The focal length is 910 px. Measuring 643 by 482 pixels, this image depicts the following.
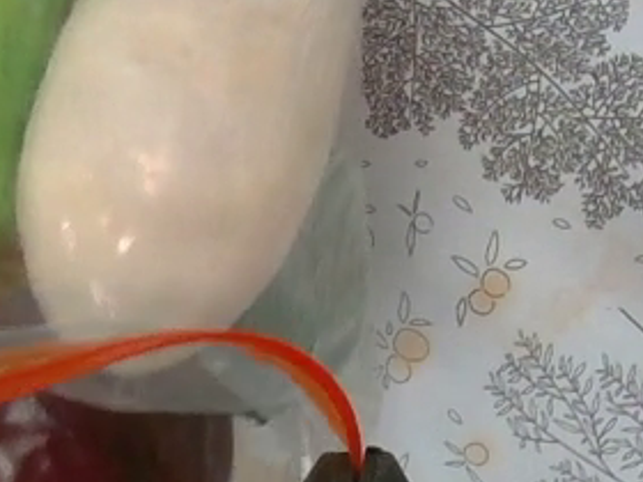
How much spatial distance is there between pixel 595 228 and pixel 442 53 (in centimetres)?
7.5

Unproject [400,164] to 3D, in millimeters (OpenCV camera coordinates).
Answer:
(27, -25, 305)

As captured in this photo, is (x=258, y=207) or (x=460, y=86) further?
(x=460, y=86)

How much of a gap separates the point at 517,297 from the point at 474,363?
0.089 ft

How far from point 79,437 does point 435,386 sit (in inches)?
6.10

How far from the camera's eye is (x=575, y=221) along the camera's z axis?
28.1 centimetres

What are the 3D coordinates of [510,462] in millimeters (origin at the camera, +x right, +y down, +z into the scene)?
(63, 74, 293)

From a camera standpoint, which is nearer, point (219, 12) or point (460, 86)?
point (219, 12)

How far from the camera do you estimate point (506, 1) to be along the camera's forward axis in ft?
0.942

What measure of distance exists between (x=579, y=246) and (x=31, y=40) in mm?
175

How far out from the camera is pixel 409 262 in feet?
1.002

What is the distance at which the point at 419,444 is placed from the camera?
12.09 inches

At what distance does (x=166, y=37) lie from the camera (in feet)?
0.546

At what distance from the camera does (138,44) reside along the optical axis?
166 mm

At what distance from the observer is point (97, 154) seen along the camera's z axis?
0.518 ft

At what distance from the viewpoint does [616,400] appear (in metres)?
0.277

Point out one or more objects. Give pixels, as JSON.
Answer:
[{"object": "strip", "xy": [42, 370]}]
